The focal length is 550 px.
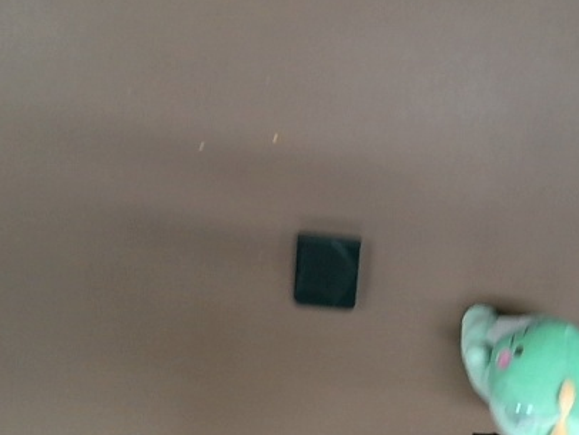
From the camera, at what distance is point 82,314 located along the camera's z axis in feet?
2.29

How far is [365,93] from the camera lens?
592 mm

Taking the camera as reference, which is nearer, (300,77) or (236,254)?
(300,77)

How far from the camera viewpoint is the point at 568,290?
590 millimetres

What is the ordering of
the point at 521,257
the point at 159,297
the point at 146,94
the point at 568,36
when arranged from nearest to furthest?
the point at 568,36 < the point at 521,257 < the point at 146,94 < the point at 159,297

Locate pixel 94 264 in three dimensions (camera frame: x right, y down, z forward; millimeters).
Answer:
(-230, 57, 682)

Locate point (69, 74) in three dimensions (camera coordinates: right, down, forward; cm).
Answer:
(-24.2, -15.7, 64.5)

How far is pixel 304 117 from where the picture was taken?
0.61m

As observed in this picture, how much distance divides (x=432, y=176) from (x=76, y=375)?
0.51m

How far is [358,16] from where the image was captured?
0.58 metres

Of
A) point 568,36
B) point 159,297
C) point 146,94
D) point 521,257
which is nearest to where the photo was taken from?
point 568,36

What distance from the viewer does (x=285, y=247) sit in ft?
2.09

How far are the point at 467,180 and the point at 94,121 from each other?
0.42m

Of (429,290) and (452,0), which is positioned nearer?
(452,0)

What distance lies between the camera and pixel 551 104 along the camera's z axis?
56.1 cm

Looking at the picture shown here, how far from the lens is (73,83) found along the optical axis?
2.119 ft

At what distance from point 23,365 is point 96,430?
12.3 centimetres

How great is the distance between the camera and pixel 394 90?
1.924 feet

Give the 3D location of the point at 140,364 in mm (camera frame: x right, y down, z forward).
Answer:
(-183, 183, 696)

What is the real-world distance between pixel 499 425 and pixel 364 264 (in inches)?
8.91

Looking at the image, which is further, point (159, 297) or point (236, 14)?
point (159, 297)

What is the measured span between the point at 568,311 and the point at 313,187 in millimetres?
323

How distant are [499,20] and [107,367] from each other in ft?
1.99
